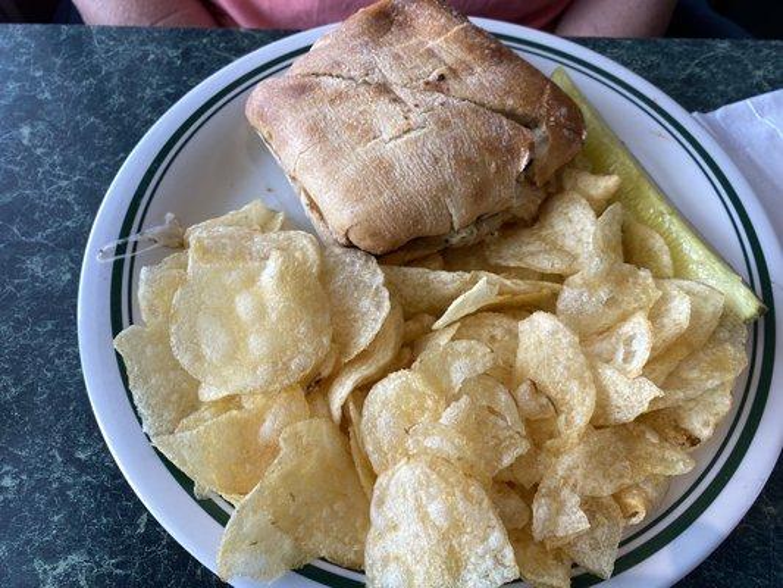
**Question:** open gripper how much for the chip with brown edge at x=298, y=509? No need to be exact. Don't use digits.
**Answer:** Two inches

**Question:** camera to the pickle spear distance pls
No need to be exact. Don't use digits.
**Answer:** Eighteen inches

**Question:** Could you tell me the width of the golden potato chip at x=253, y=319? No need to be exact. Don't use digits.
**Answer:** Two inches

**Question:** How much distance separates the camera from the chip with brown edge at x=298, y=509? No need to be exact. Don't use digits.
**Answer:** Fifteen inches

